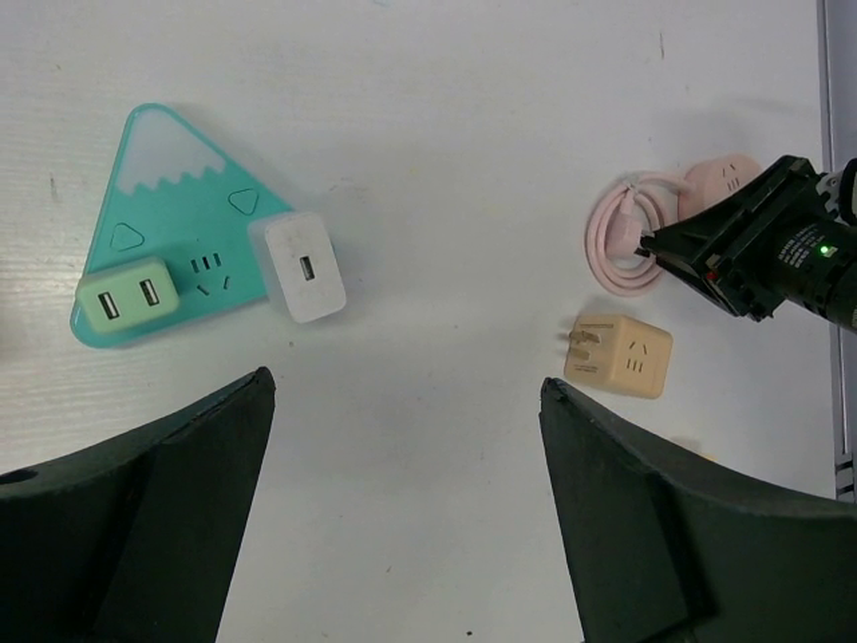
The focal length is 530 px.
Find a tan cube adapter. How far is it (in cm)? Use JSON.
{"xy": [617, 354], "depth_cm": 39.2}
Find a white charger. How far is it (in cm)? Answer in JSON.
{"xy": [292, 247], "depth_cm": 26.6}
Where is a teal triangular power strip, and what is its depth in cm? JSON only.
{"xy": [180, 204], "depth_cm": 28.7}
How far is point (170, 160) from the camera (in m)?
0.283
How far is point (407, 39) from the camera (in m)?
0.382
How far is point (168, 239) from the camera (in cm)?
28.6
